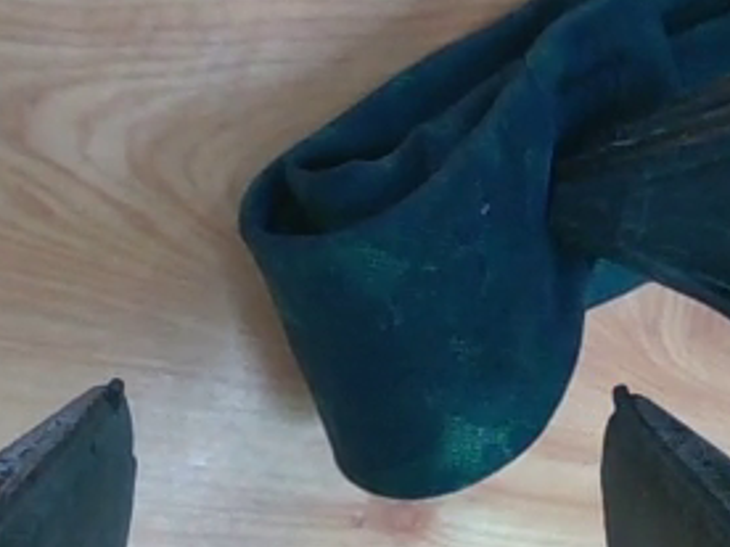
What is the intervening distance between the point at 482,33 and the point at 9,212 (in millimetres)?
83

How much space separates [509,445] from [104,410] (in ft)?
0.227

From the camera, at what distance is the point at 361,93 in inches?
7.45

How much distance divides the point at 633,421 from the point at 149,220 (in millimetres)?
83

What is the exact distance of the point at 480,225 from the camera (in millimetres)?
164

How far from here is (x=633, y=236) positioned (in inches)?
6.80

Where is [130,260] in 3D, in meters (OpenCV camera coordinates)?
(-0.036, -0.002, 0.178)

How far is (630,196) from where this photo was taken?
0.168 meters

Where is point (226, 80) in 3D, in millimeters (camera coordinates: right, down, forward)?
(-22, -30, 178)

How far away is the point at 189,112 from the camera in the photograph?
177 millimetres

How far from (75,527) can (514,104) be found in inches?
3.53

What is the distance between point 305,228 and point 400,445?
3.5 cm

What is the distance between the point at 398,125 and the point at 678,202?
0.151 feet

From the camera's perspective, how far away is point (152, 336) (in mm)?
182

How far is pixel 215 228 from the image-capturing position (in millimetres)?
183

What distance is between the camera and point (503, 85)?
17.4 centimetres

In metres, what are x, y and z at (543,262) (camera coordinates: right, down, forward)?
(0.028, -0.002, 0.177)

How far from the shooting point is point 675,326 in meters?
0.233
